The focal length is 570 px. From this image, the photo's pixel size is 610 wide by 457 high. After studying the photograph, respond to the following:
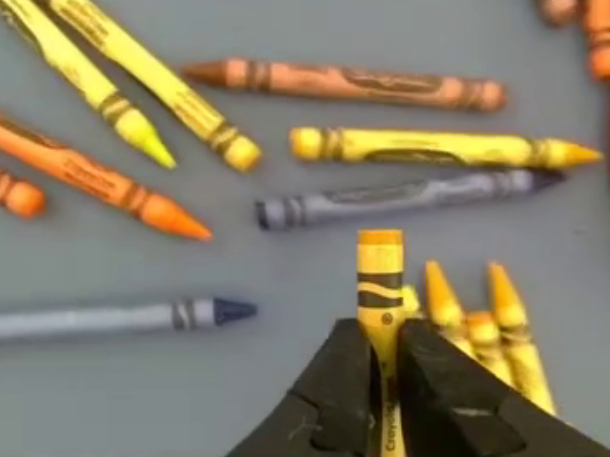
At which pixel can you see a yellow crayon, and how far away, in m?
(377, 280), 0.102 m

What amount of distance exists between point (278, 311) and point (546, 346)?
0.270ft

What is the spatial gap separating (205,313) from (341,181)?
2.11 inches

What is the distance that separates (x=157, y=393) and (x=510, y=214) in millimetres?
116

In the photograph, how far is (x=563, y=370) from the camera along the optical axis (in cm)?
16.9

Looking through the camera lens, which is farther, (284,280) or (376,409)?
(284,280)

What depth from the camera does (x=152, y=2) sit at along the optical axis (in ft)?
0.533

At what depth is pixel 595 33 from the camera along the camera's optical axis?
0.165 metres

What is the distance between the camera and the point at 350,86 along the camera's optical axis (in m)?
0.160

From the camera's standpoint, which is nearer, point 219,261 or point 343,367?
point 343,367

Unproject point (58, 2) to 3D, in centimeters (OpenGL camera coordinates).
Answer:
(-6.5, 5.9, -15.6)

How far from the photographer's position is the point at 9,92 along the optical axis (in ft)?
0.524

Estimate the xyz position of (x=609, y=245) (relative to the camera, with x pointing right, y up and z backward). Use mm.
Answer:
(94, -5, -170)

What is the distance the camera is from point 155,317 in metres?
0.156

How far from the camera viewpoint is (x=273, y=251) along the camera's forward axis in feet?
0.537

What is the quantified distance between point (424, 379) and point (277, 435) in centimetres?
2.5

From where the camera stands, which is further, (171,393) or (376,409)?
(171,393)

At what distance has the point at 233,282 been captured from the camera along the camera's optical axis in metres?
0.163
